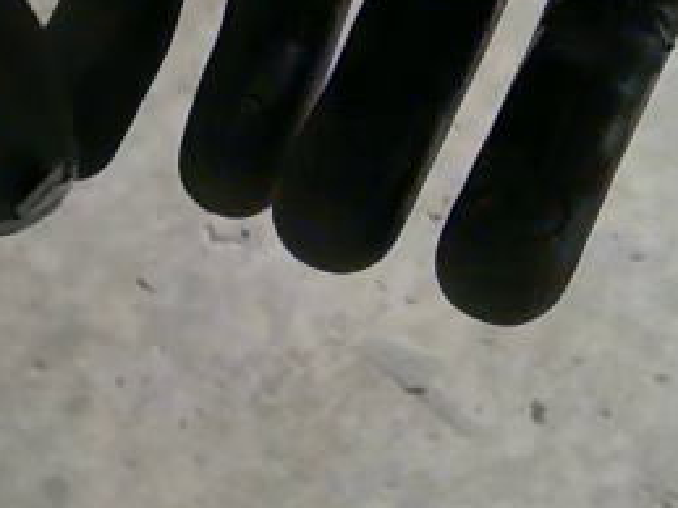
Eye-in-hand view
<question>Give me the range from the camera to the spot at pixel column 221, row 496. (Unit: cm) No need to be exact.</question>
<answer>52 cm.</answer>
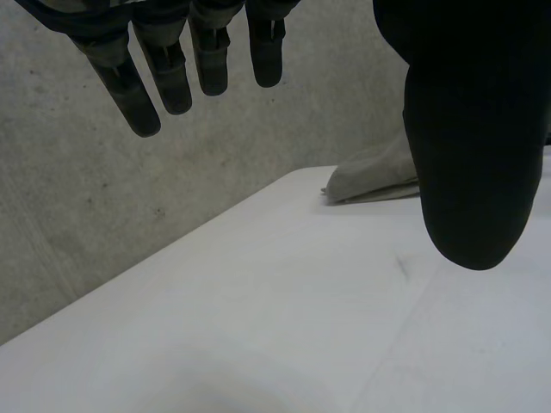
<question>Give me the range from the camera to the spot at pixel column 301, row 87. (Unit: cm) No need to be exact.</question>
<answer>102 cm.</answer>
